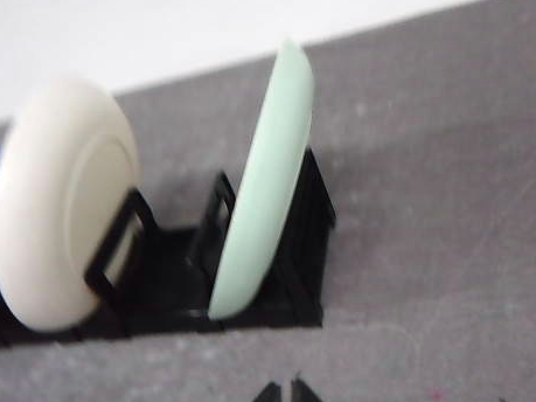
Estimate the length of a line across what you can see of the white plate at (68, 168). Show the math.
Real size ≈ 17.4 cm
Edge pixels: (19, 319), (95, 87)
Size in pixels = sqrt((95 - 19)^2 + (319 - 87)^2) = 244 px
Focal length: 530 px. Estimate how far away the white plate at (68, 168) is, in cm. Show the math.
Distance = focal length * real size / size in pixels = 530 * 17.4 / 244 = 37.8 cm
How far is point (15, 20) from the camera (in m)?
0.75
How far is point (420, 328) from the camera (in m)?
0.36
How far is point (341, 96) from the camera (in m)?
0.58
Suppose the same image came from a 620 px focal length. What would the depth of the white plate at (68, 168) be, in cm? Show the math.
Distance = focal length * real size / size in pixels = 620 * 17.4 / 244 = 44.2 cm
